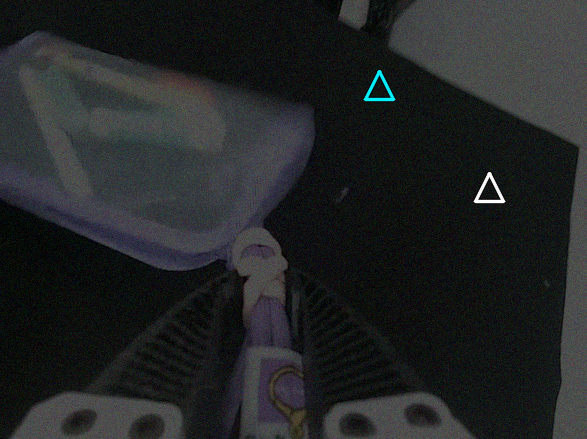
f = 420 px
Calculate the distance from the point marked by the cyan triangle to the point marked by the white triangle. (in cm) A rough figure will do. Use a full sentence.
Between the point marked by the cyan triangle and the point marked by the white triangle, the distance is 17 cm.

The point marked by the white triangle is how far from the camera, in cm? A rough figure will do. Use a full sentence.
In camera coordinates, the point marked by the white triangle has a depth of 46 cm.

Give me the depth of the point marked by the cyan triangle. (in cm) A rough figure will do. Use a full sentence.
Along the camera's viewing axis, the point marked by the cyan triangle is 42 cm out.

